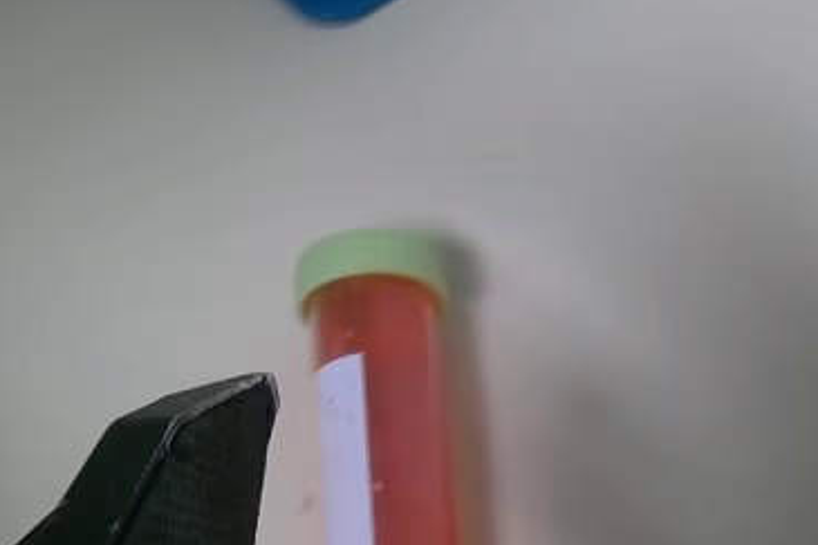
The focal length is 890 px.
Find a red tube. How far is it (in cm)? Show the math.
Position in the image: (386, 478)
Opposite edges: (322, 494), (456, 484)
Span in pixels = √((456 - 322)² + (494 - 484)²) = 134 px
Real span ≈ 2.8 cm
Distance from the camera = focal length × real span / span in pixels = 890 × 2.8 / 134 = 18.6 cm
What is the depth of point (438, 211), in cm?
22.2
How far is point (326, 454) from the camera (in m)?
0.18
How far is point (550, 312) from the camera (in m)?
0.21
